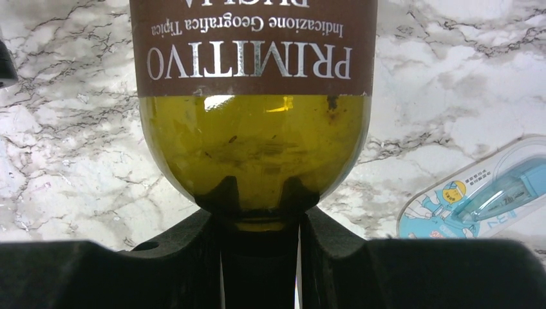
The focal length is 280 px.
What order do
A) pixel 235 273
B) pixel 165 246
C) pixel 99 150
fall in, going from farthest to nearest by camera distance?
1. pixel 99 150
2. pixel 235 273
3. pixel 165 246

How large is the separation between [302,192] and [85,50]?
267 mm

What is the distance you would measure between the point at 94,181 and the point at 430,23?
34.7 centimetres

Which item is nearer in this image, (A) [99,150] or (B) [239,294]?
(B) [239,294]

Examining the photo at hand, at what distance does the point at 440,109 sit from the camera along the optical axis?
0.253 metres

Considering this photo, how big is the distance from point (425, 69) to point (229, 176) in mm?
236

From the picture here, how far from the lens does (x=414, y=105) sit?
0.253 metres

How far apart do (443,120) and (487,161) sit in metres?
0.060

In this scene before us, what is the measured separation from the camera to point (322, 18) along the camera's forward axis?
63mm

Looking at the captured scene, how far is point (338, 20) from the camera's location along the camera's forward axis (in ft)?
0.212

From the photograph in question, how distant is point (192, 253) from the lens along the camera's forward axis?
0.072m

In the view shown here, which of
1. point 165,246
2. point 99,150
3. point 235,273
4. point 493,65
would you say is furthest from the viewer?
point 99,150

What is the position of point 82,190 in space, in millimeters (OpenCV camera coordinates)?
(-196, 35, 282)

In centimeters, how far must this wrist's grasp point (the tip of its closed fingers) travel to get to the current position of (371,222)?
17.2

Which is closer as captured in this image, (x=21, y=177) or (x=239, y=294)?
(x=239, y=294)

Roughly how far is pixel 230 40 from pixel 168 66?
0.018 m

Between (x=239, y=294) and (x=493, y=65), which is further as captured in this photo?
(x=493, y=65)

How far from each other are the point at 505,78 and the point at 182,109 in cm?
29.2

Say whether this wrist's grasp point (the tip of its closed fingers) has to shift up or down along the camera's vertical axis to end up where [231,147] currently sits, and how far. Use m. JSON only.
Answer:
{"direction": "up", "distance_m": 0.021}

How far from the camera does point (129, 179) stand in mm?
278

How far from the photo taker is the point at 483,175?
0.863ft

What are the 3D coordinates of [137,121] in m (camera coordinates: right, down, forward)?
(-0.130, -0.033, 0.264)

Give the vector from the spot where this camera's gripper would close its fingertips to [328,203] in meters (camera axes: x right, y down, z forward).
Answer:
(0.059, 0.027, 0.127)

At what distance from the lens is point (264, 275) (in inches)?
3.96

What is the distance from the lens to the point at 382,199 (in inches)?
10.78

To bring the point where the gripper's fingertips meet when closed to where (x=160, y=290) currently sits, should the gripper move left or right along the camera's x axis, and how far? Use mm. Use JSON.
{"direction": "left", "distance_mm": 18}

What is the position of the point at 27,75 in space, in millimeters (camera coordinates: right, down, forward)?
(-231, -75, 258)
